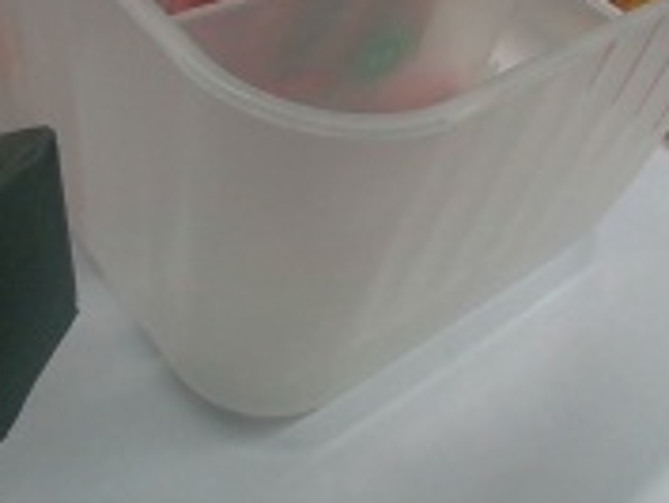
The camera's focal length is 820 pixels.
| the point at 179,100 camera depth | 0.106 m |
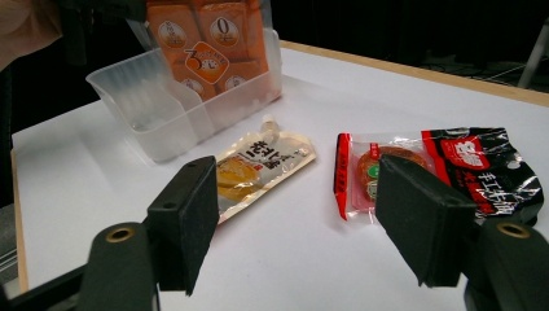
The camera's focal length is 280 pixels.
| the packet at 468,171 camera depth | 0.238 m |
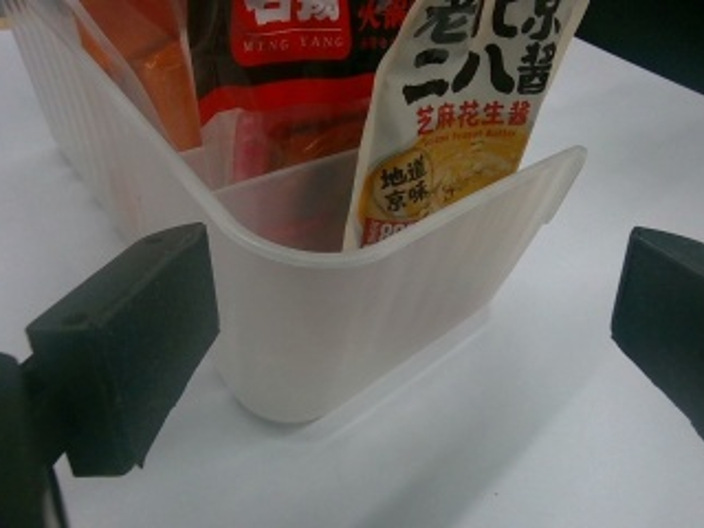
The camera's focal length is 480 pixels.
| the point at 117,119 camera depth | 0.133 m |
